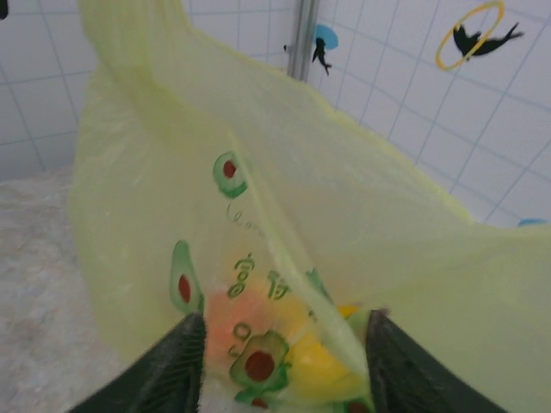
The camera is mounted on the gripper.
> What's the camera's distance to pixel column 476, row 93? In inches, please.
19.3in, roughly.
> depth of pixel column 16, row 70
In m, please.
About 0.474m from the camera.
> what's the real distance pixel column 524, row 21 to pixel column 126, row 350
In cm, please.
roughly 59.9cm
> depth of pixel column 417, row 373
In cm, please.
6.1cm from the camera.
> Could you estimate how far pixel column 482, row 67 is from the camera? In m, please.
About 0.474m.
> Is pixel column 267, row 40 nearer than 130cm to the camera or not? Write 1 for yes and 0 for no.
1
